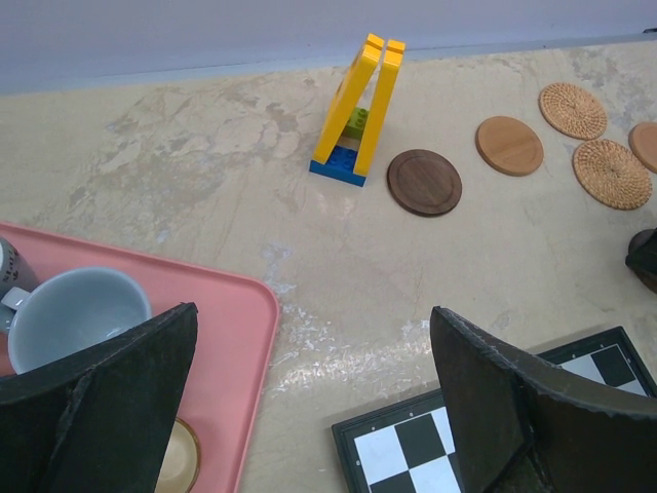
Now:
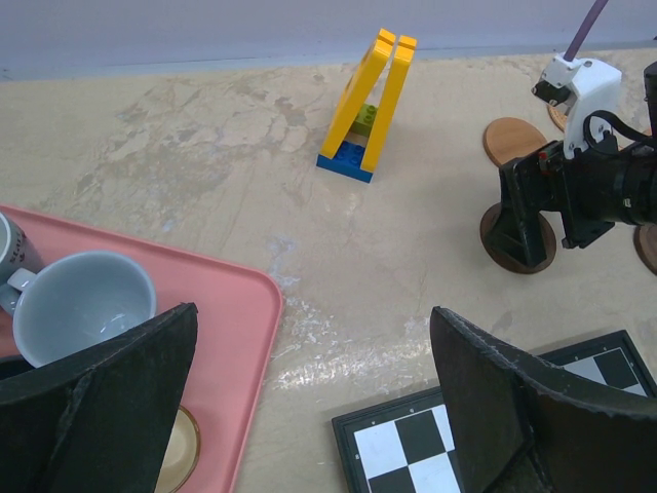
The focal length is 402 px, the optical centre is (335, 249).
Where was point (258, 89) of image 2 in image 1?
[248, 96]
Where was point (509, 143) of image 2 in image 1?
[502, 142]
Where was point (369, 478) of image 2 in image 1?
[370, 483]
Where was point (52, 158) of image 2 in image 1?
[44, 172]
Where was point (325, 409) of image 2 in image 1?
[325, 415]
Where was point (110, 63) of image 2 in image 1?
[99, 73]
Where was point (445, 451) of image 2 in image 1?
[445, 454]
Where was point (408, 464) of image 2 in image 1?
[408, 469]
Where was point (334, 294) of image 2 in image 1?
[330, 300]
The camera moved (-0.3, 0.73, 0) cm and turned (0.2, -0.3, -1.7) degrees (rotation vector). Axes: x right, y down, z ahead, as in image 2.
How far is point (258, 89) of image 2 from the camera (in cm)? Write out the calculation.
Match in image 1: (248, 96)
Lens distortion: small
Without the rotation = (248, 96) rotated by (-0.2, 0.3, 1.7) degrees = (255, 95)
Disparity in y = 95 - 89 = 6 px, too small to triangulate
Depth by eye ~ 48.9 cm
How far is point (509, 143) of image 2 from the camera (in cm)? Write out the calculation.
Match in image 1: (502, 142)
Lens distortion: small
Without the rotation = (502, 142) rotated by (-0.2, 0.3, 1.7) degrees = (507, 148)
Disparity in y = 148 - 143 = 5 px, too small to triangulate
Depth by eye ~ 50.9 cm
